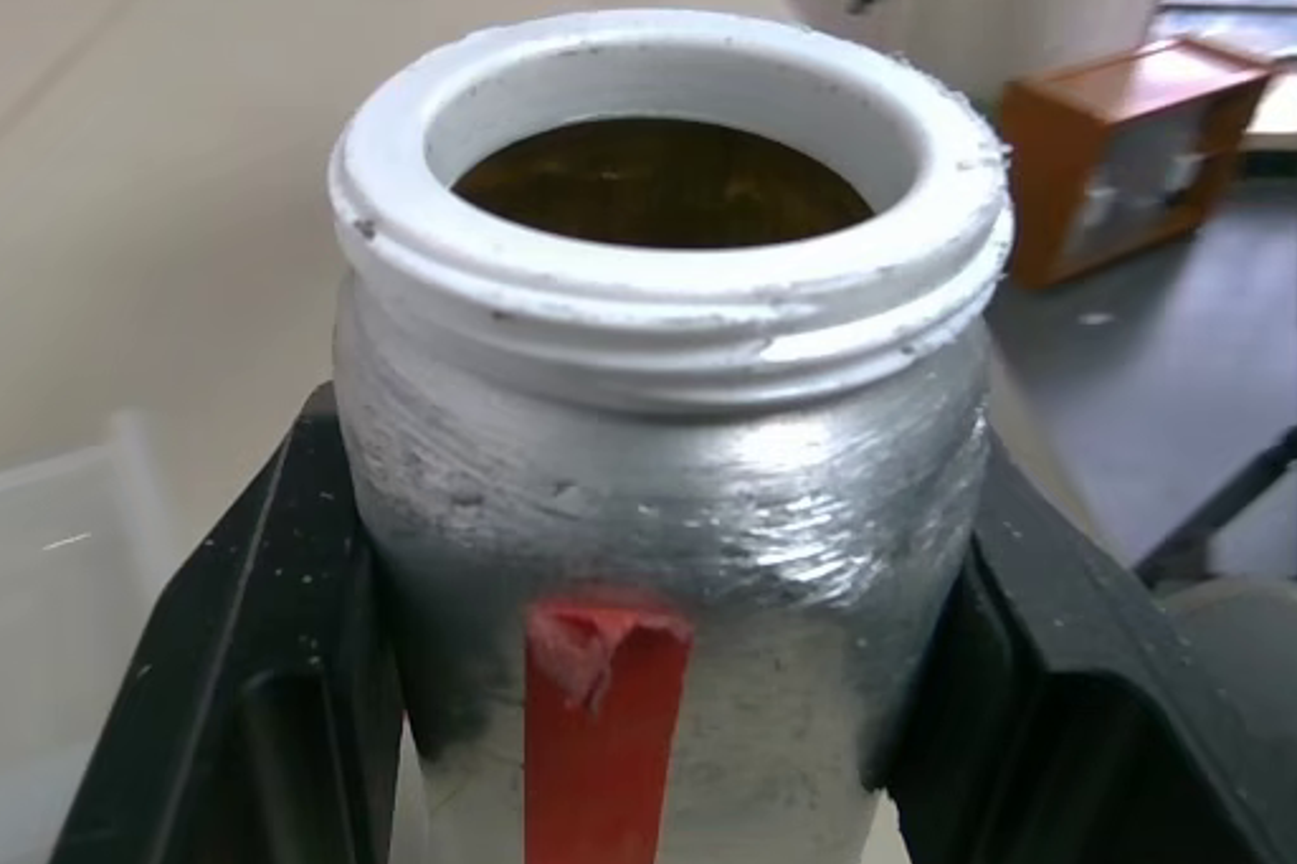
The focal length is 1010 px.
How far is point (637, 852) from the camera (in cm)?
7.0
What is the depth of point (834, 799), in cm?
7.0
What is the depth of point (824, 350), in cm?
5.3
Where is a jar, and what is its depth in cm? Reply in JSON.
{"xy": [644, 323], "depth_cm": 5.1}
